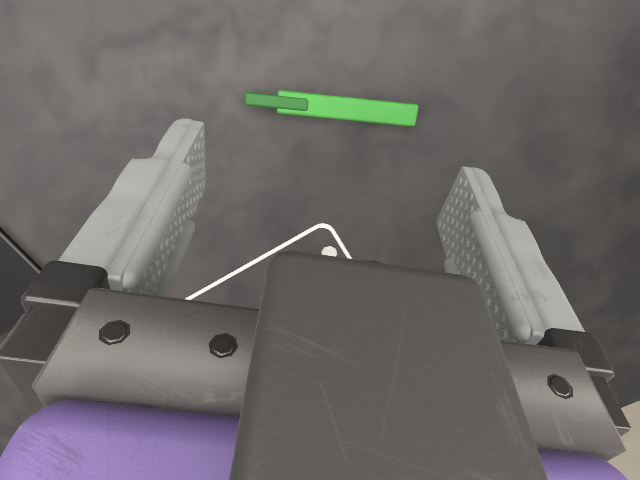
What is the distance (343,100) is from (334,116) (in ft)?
0.04

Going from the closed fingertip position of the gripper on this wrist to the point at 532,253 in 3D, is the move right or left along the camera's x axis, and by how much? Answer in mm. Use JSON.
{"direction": "right", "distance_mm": 58}

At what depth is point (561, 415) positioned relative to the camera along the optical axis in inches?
2.73

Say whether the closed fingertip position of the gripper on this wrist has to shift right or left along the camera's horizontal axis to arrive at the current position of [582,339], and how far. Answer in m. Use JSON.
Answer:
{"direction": "right", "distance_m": 0.057}

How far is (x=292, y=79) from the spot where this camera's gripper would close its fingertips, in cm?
12.4

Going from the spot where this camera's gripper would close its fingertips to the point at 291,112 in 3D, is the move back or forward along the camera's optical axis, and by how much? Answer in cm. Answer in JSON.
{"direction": "forward", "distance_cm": 9.9}

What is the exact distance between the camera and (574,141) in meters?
0.27

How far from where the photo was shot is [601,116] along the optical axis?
26.7cm

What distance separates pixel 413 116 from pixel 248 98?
0.344 ft

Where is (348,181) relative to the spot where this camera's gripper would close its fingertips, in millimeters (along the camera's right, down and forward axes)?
(16, -15, 123)

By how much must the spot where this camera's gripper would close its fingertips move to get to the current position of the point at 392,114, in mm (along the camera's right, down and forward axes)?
(42, -55, 101)

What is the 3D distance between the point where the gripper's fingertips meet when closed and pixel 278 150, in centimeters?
12.2

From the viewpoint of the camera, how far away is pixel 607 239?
0.992 ft

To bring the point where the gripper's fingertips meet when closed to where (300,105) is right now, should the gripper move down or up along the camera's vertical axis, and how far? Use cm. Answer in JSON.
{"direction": "up", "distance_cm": 5.9}

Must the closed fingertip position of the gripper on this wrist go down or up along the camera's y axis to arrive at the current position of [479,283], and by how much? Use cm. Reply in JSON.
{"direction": "down", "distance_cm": 3.8}

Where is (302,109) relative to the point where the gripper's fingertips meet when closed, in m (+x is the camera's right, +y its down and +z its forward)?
(-0.015, -0.057, 0.098)

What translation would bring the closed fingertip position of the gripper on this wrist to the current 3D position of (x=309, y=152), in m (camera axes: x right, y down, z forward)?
(-0.011, -0.034, 0.114)

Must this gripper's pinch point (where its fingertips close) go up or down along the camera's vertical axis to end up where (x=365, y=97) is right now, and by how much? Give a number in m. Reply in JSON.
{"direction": "up", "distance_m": 0.066}

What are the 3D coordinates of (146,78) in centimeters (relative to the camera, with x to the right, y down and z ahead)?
(-10.7, -10.0, 24.9)
